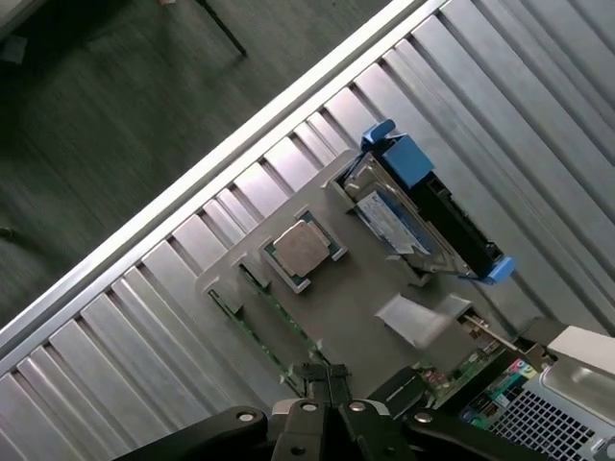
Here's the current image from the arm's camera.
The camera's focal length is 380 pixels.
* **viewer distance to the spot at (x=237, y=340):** 14.6 inches
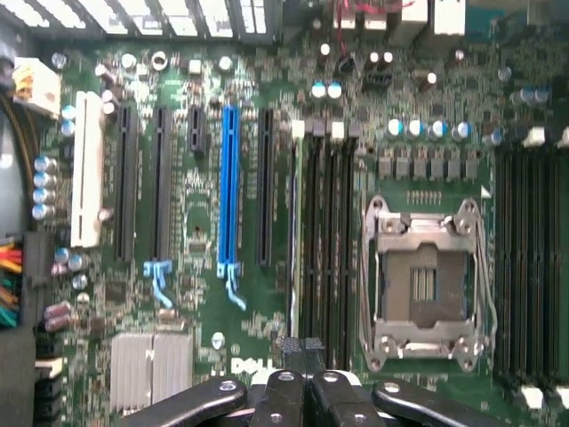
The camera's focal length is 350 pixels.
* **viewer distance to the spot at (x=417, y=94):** 8.4 inches
